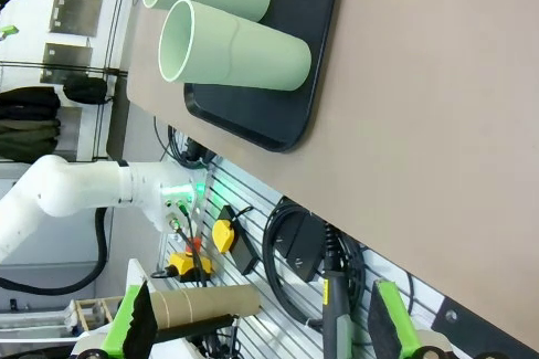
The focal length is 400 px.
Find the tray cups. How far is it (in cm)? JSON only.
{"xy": [229, 44], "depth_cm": 37.9}
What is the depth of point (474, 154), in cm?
29.3
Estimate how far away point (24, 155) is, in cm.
362.9
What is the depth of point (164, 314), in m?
0.658
